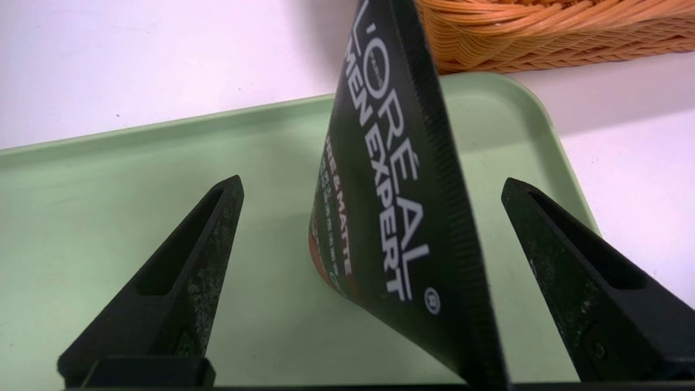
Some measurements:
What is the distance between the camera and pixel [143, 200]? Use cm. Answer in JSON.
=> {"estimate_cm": 17.3}
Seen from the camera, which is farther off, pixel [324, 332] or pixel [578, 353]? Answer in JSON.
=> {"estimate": "pixel [324, 332]"}
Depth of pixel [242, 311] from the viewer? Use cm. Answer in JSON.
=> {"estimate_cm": 16.0}
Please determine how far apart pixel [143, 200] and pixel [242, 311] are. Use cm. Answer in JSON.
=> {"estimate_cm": 7.5}
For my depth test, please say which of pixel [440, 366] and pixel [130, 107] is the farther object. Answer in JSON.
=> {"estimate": "pixel [130, 107]"}
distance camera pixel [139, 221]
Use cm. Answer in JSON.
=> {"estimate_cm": 17.0}
